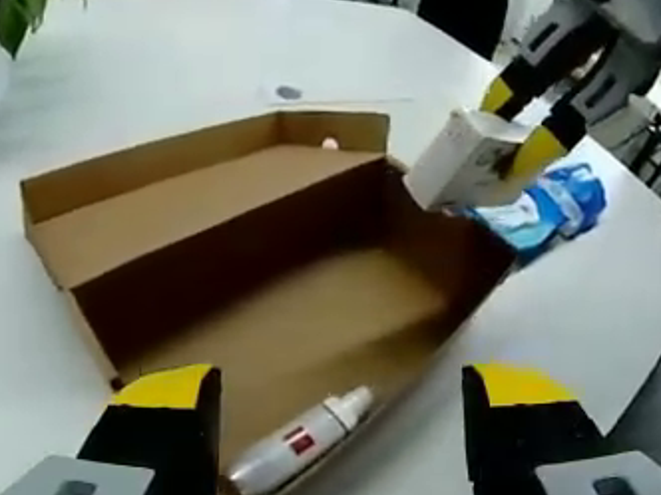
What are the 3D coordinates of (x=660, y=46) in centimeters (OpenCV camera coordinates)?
(18.7, -10.5, 16.2)

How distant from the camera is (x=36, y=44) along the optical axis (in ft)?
1.772

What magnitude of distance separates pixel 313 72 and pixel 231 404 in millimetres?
576

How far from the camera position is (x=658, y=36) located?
15.3cm

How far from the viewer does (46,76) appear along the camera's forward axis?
1.593 feet

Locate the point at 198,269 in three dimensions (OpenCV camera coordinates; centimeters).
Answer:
(-9.2, 1.7, 28.5)

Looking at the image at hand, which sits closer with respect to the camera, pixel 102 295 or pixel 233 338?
pixel 102 295

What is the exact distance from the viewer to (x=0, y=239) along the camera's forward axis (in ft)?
0.983

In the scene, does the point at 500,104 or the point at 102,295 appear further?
the point at 500,104

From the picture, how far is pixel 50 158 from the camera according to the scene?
0.386m

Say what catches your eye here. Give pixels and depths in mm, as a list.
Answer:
- small white carton (464,160): 229 mm
- red label (301,442): 243 mm
- open cardboard shoe box (263,277): 357 mm
- blue-and-white packet (546,203): 492 mm

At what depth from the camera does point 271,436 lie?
24.6 cm

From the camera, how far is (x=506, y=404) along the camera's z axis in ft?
0.292

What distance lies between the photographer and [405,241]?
398mm

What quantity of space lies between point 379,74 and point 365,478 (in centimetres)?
68.2

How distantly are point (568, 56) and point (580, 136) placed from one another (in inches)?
2.19

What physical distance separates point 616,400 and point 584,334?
0.286 feet

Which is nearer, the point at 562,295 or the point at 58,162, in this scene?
the point at 58,162
